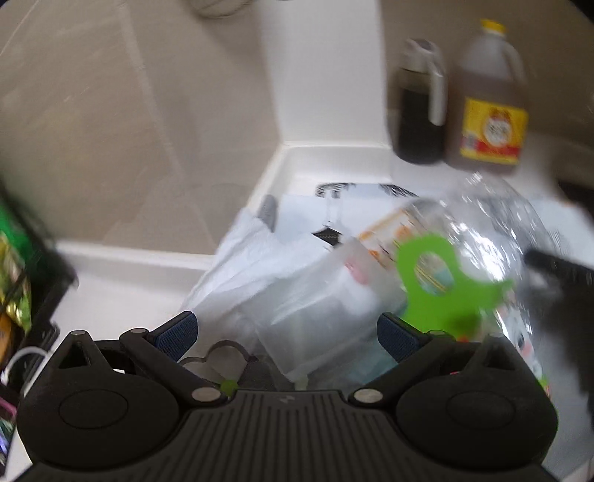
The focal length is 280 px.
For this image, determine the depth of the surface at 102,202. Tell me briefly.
Maybe 23.0 cm.
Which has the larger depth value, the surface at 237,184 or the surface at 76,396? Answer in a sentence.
The surface at 237,184 is deeper.
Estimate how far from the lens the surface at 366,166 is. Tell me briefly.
Roughly 38.4 cm from the viewpoint.
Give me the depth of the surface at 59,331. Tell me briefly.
Around 27.6 cm.
